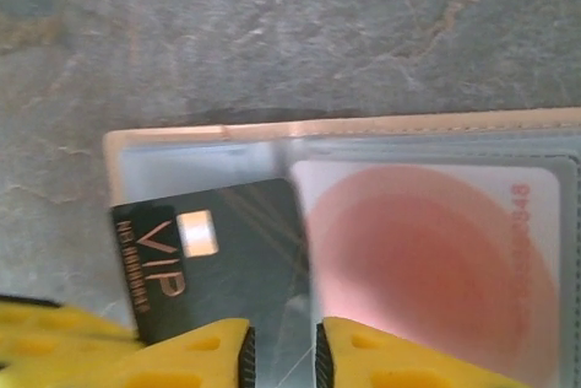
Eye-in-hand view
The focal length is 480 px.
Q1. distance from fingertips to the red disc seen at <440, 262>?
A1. 0.034 meters.

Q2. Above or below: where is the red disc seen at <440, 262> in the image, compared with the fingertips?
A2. Above.

